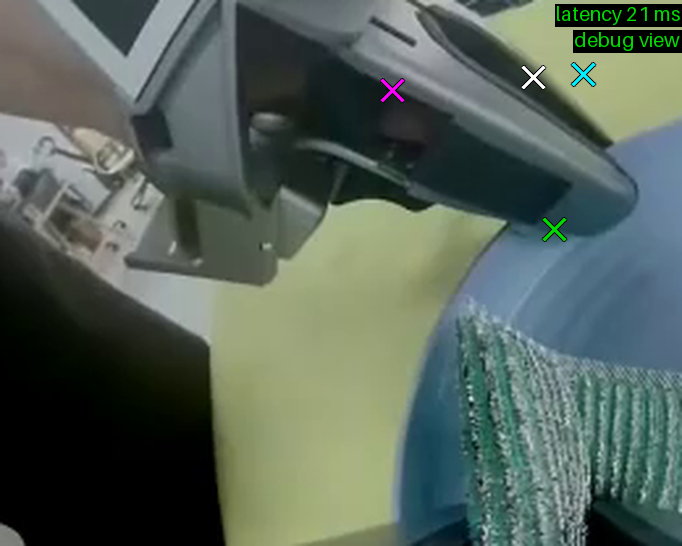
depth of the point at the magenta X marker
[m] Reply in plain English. 0.10m, roughly.
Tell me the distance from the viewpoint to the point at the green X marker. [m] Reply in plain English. 0.11m from the camera.
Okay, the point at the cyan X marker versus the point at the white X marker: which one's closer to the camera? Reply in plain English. The point at the white X marker is closer to the camera.
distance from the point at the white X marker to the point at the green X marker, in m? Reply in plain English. Close to 0.06m.
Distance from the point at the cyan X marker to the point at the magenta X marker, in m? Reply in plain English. About 0.21m.
